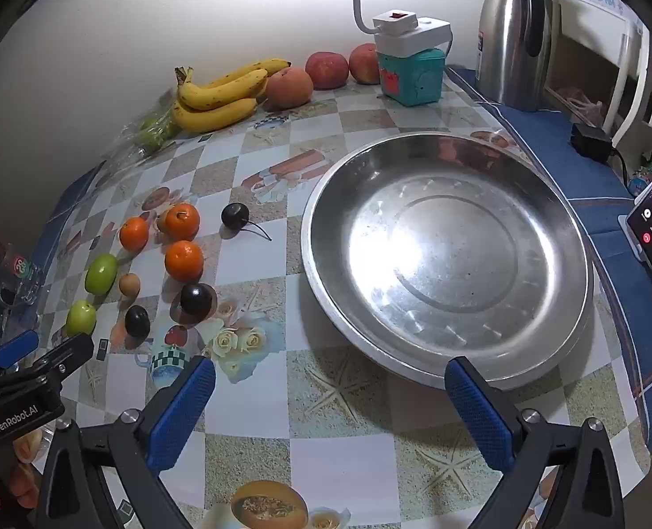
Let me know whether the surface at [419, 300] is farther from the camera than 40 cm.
nope
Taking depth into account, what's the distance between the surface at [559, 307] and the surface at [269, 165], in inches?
The distance is about 12.6 in.
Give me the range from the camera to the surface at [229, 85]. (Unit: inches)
It's roughly 13.7 in from the lens.
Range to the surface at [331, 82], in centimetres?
That's 38.0 cm.
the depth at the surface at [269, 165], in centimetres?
That's 29.7 cm.
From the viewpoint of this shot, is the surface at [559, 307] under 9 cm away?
nope
